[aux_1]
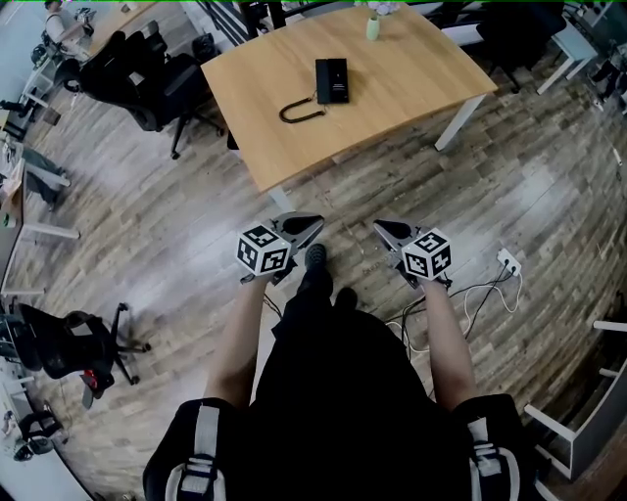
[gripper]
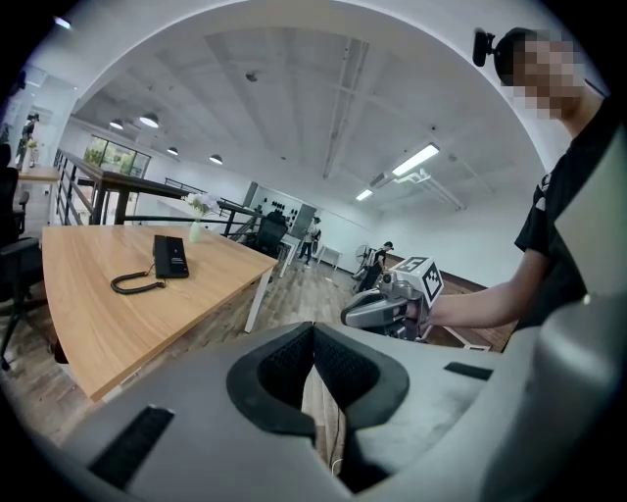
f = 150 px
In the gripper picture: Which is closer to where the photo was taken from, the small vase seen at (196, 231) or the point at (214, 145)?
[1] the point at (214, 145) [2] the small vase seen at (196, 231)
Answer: [2]
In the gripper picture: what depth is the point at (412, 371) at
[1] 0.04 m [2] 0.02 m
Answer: [1]
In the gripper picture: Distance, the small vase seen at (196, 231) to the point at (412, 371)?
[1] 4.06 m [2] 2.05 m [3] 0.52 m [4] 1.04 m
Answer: [4]
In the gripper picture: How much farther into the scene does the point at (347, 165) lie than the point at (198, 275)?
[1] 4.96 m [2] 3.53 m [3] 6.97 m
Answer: [2]
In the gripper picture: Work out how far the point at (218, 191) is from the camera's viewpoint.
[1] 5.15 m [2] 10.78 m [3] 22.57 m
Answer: [1]
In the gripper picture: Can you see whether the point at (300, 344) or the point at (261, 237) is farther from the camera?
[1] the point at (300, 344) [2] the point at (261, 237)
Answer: [2]
